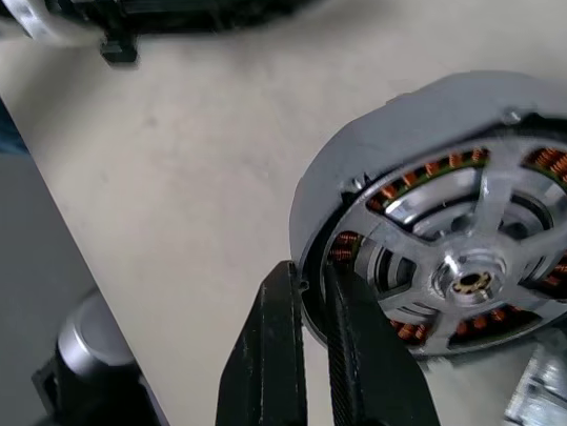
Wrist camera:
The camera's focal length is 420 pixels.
Q1. Find the spoked rotor and give the pixel.
A1. (473, 278)

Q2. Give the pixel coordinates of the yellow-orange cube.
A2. I don't see a yellow-orange cube.

Q3. Can you tell if the spot at pixel (122, 309) is more than 110 mm away from the camera?
A3. yes

